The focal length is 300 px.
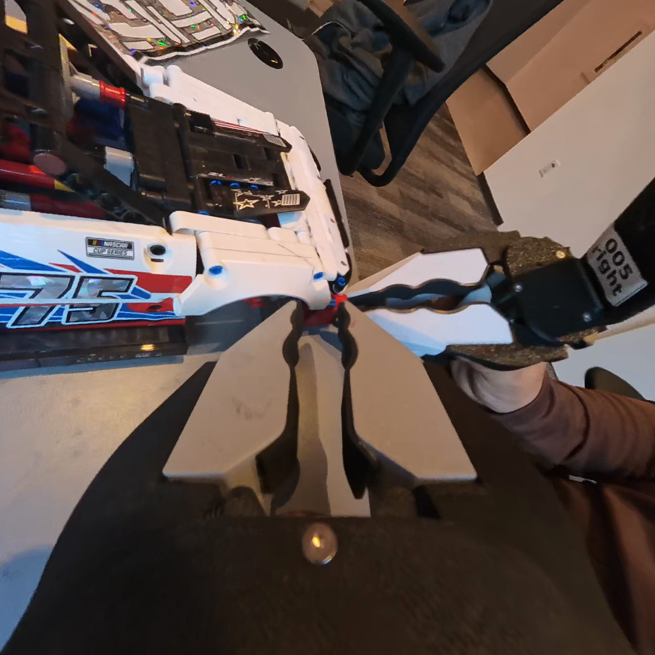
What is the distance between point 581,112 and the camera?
7.092 ft

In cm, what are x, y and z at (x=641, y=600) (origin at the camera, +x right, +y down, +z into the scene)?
(19.6, 17.2, 19.1)

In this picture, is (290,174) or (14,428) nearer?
(14,428)

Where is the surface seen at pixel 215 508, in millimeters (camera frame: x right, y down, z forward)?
(-23, 37, 60)

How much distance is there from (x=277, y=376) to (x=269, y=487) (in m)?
0.03

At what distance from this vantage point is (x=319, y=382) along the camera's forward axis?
17.5cm

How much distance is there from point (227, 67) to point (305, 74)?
10.2cm

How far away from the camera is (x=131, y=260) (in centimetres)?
9.5

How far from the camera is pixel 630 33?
12.633ft

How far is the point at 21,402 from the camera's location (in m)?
0.10

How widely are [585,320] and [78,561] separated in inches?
9.48

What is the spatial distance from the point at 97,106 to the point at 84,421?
112mm

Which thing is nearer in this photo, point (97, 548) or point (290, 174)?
point (97, 548)

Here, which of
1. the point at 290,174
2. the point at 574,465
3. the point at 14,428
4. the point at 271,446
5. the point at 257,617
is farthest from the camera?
the point at 574,465

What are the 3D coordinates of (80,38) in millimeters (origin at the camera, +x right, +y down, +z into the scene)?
(-85, -99, 103)

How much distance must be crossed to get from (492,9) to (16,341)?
1.05 m

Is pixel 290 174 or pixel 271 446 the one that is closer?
pixel 271 446

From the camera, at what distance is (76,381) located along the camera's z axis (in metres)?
0.11

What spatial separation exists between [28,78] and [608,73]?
3194mm

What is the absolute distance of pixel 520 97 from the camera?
4874mm

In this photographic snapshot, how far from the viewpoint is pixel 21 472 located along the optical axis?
96mm

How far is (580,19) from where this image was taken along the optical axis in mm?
4359

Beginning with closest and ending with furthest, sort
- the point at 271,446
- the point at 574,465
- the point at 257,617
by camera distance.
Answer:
the point at 257,617
the point at 271,446
the point at 574,465
